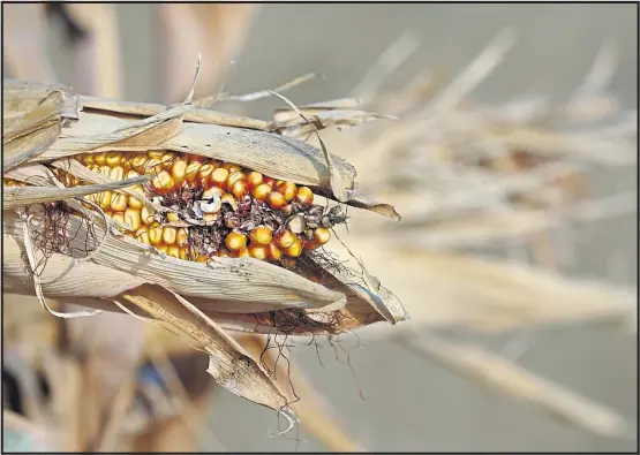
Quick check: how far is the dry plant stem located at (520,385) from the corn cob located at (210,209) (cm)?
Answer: Straight line: 43.8 cm.
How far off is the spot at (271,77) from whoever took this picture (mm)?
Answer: 1131 mm, roughly.
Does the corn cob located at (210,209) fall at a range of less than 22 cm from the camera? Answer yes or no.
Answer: No.
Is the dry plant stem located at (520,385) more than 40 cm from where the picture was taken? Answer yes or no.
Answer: Yes.
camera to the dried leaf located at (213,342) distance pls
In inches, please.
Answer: Roughly 17.6 in from the viewpoint.
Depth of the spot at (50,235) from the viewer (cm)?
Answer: Estimated at 44.8 cm.
